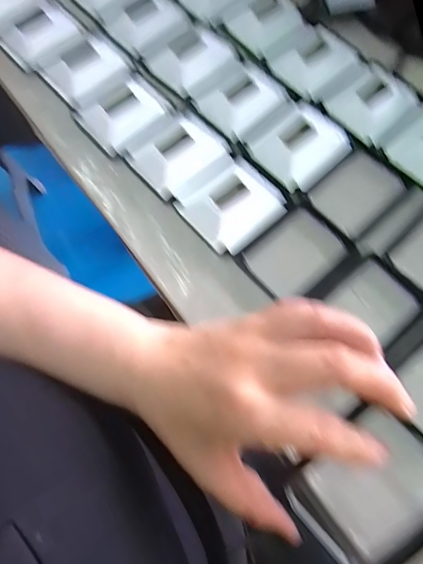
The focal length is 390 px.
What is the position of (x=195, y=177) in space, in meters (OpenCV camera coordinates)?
(-0.013, -0.088, 0.331)

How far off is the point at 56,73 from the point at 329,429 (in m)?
0.406

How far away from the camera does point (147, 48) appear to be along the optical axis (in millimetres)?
384

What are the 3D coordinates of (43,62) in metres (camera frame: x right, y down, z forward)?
(-0.166, -0.217, 0.388)

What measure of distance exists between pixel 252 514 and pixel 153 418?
0.225ft

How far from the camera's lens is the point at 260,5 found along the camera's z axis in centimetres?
40.5

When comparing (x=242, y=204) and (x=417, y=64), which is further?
(x=417, y=64)

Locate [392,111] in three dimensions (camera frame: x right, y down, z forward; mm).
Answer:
(160, -151, 348)

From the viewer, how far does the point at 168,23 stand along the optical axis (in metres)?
0.395

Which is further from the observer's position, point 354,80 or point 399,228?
point 354,80

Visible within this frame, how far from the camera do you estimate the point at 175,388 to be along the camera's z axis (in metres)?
0.194

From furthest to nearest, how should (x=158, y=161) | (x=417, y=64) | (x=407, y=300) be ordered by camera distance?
(x=417, y=64), (x=158, y=161), (x=407, y=300)

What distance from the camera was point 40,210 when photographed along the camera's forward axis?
3.991 ft

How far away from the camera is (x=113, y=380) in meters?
0.213

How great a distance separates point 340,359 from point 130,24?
396 millimetres

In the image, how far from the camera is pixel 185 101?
1.205 feet

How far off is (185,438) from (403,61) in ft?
1.283

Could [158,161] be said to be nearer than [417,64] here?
Yes

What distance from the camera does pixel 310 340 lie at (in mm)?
181

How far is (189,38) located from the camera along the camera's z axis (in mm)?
383

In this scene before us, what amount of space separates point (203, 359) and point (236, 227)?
14.8 centimetres

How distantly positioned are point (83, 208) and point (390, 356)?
3.790 ft

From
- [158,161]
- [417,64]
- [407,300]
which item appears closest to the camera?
[407,300]
